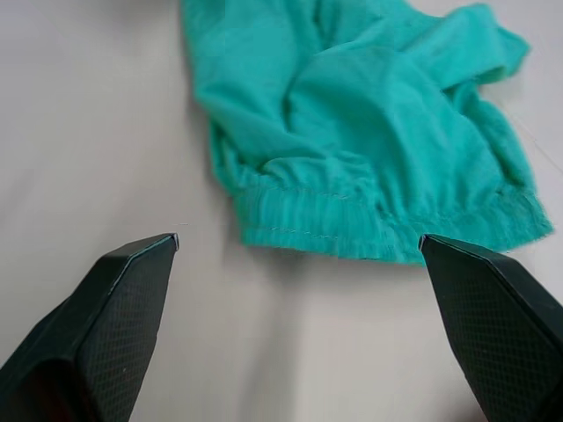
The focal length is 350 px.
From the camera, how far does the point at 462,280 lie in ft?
0.260

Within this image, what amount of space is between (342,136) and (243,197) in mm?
63

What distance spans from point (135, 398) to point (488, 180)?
18.7cm

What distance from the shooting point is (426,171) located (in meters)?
0.171

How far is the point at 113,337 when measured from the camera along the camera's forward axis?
0.208 ft

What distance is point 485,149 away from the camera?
0.191 metres

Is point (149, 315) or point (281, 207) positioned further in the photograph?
point (281, 207)

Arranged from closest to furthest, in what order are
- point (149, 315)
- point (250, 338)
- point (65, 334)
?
point (65, 334) < point (149, 315) < point (250, 338)

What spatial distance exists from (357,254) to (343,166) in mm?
43

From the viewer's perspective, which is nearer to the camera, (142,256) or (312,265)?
(142,256)

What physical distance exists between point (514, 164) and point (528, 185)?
14 millimetres

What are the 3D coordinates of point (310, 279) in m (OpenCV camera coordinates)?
(0.013, 0.032, 0.159)

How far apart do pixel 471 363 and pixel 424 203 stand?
0.329 ft

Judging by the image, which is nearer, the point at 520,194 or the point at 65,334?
the point at 65,334

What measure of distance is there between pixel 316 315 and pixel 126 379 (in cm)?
10.3

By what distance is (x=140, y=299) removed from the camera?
0.075 meters

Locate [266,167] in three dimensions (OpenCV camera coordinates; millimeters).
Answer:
(-7, -20, 165)

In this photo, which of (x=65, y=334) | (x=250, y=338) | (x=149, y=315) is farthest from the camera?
(x=250, y=338)

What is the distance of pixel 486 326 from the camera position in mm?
70

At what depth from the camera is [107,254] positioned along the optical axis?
0.075 metres

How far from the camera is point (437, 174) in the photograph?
0.575ft

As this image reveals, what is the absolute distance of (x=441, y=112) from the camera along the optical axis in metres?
0.191

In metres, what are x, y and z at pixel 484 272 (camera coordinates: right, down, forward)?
(0.042, 0.013, 0.071)
